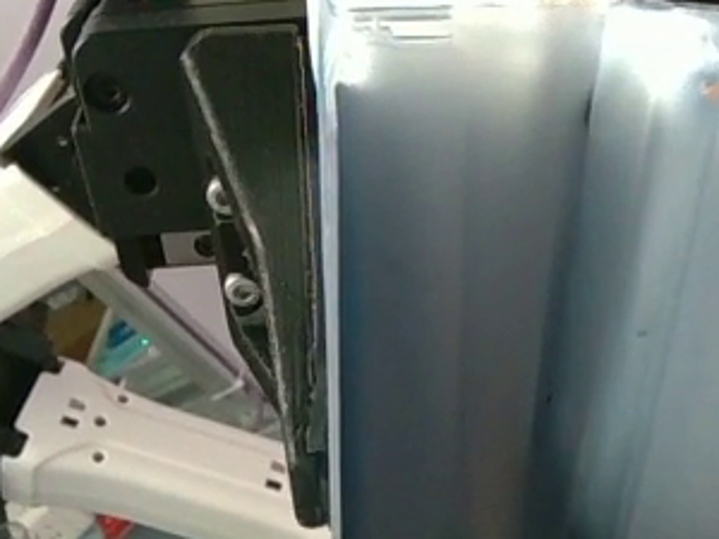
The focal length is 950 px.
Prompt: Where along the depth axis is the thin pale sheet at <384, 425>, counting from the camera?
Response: roughly 8.8 cm

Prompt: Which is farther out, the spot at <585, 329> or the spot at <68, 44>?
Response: the spot at <68, 44>

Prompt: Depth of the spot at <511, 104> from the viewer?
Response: roughly 7.7 cm

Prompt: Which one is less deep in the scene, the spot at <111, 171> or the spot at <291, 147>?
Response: the spot at <291, 147>

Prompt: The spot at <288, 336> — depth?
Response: roughly 12.6 cm

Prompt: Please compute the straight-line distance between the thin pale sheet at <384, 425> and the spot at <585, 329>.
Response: roughly 2.1 cm

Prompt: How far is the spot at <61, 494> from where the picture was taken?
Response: roughly 46.1 cm

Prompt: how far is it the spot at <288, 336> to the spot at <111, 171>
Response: roughly 7.4 cm

